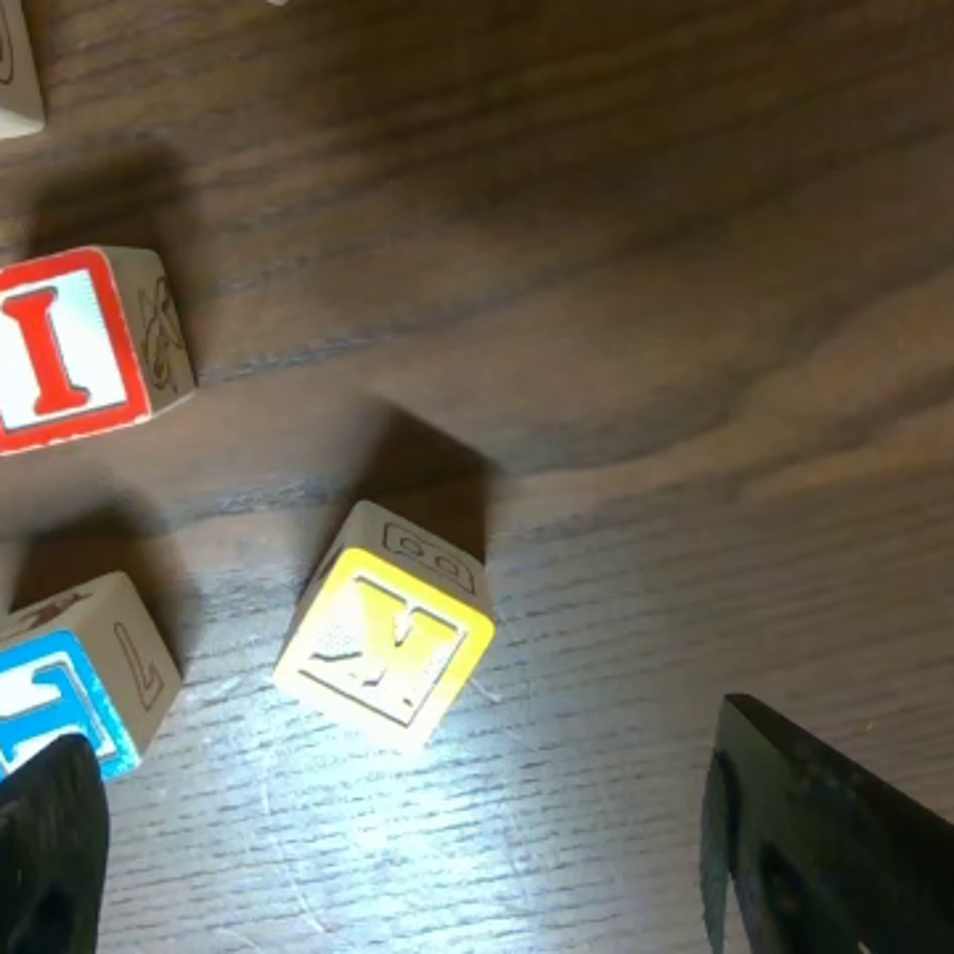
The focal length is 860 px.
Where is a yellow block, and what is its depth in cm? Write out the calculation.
Location: (393, 639)
Edge pixels: (307, 609), (456, 691)
Apparent size = sqrt((456 - 307)^2 + (691 - 609)^2) = 170 px
Physical size ≈ 3.0 cm
Distance from the camera = focal length * physical size / apparent size = 860 * 3.0 / 170 = 15.2 cm
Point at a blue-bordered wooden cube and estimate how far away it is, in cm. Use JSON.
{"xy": [75, 674], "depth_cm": 15.5}
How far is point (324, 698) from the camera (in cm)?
15.5
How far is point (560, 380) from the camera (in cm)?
17.0
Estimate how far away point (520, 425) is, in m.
0.173
